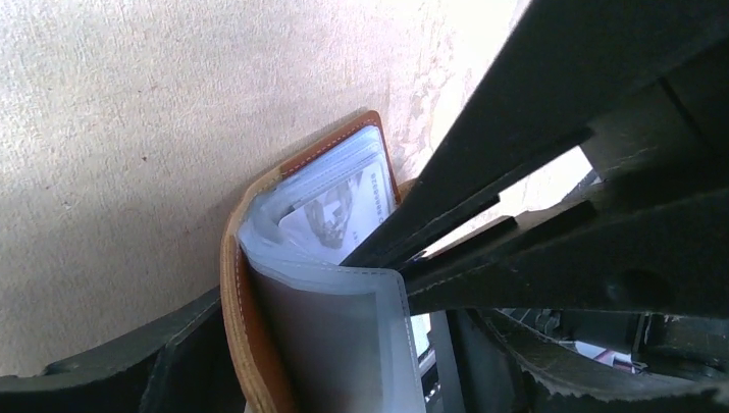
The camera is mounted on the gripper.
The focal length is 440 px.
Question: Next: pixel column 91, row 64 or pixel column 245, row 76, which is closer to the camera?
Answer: pixel column 91, row 64

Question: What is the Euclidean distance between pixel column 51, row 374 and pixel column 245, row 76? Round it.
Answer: 10 cm

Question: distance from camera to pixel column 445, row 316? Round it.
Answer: 12 cm

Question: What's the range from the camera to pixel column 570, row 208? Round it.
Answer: 7 cm

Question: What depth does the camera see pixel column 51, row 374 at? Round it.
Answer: 7 cm

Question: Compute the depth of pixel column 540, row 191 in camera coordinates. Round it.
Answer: 35 cm

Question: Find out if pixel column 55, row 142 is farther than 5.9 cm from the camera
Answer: yes

